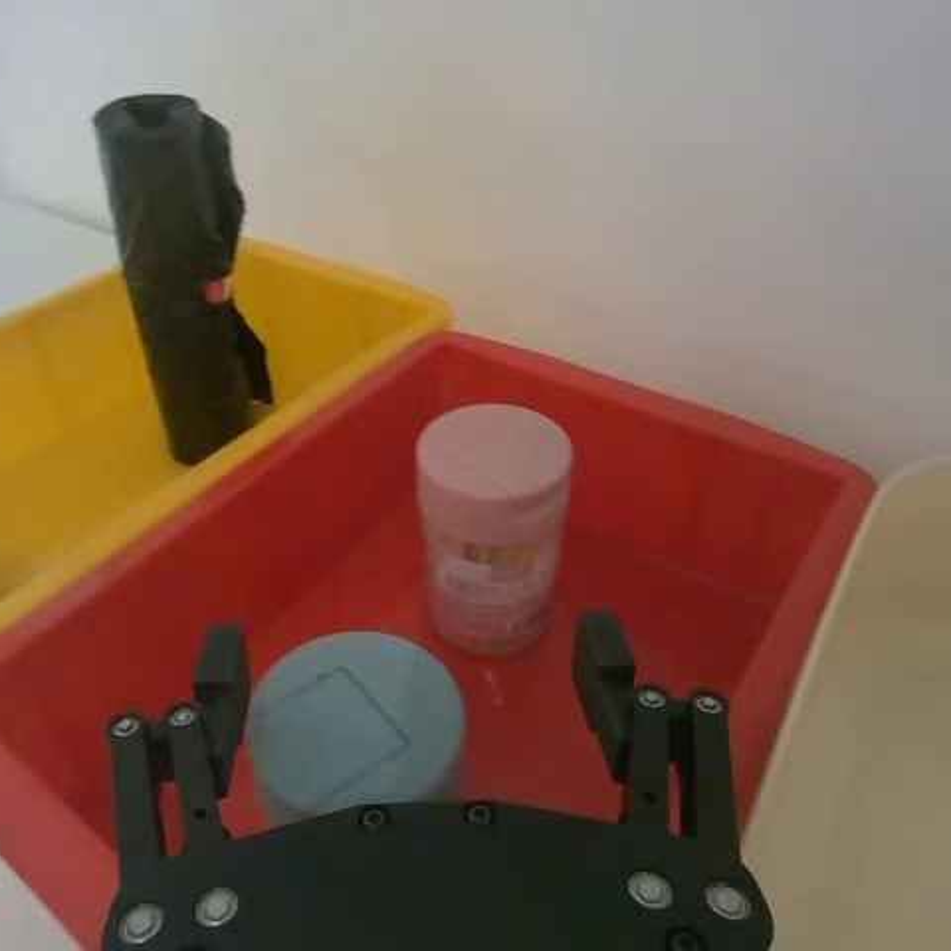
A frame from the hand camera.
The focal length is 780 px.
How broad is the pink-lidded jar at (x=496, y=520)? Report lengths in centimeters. 4.5 centimeters
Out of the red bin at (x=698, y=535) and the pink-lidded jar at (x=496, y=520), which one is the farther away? The red bin
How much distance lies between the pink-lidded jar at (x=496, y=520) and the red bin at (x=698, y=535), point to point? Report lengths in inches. 4.0 inches
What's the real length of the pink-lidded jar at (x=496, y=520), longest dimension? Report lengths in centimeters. 8.8 centimeters
